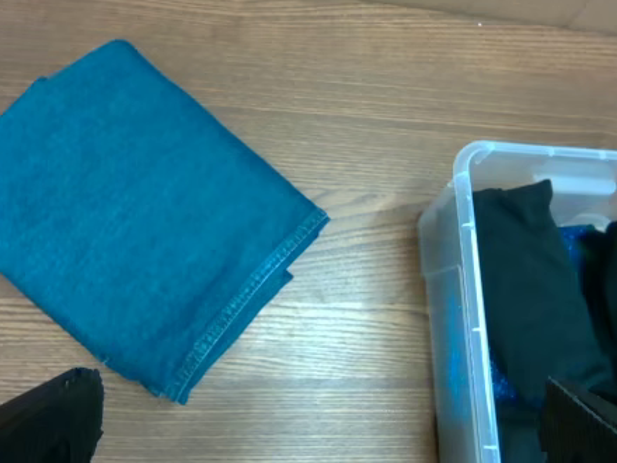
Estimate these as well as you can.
Prompt: What distance separates the container located at x=598, y=159 from the spot at pixel x=422, y=272, in centimetres? Not visible? Then just say 'null'.
Response: 19.3 cm.

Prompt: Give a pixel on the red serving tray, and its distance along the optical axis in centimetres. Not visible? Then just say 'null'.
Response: null

